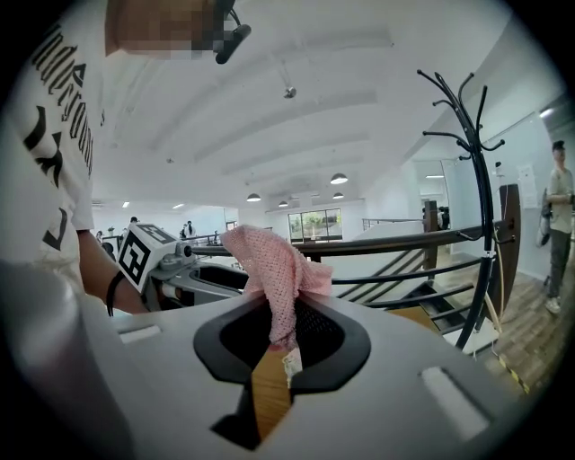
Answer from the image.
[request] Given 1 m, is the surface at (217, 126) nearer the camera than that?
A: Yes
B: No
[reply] B
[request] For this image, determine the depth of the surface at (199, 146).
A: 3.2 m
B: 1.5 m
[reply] A
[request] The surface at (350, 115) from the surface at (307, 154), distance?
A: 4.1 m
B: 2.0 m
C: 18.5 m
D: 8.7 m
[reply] B
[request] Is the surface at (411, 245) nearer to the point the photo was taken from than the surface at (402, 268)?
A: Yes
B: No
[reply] A
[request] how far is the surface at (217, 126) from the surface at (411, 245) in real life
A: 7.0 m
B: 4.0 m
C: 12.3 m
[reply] B
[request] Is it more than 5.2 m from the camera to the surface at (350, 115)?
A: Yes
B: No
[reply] B
